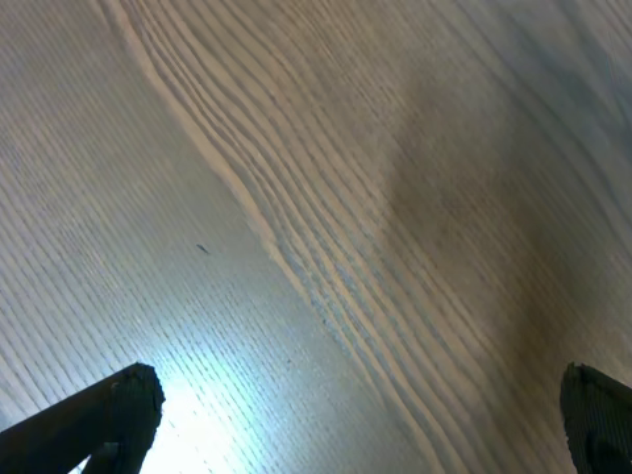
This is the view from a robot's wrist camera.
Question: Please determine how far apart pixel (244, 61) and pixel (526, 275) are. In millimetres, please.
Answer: 238

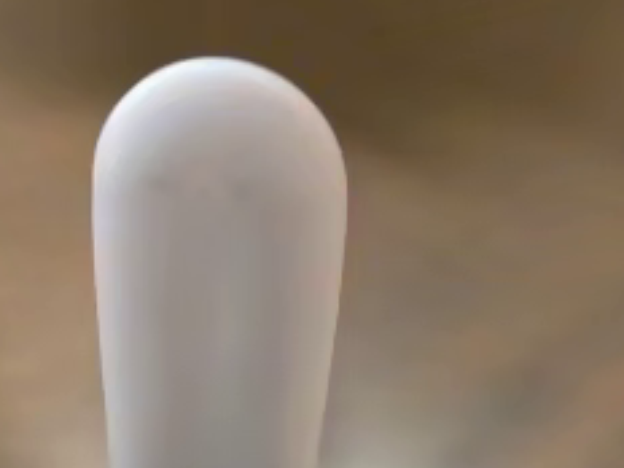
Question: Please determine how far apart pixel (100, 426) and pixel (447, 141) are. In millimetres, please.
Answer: 94

